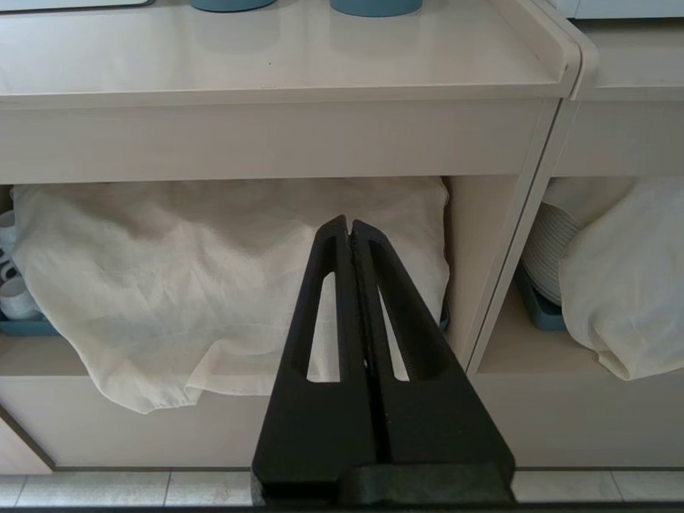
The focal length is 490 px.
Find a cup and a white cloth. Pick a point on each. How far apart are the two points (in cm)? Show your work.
Cup: pixel (17, 303), depth ≈ 83.6 cm
White cloth: pixel (162, 263), depth ≈ 76.7 cm
Gap across the image ≈ 28.5 cm
Depth gap = 83.6 - 76.7 = 6.9 cm
Straight-line distance = sqrt(gap across the image^2 + depth gap^2) = sqrt(28.5^2 + 6.9^2) = 29.3 cm
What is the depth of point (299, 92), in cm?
45.6
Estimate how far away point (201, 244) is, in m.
0.748
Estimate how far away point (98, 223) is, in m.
0.792
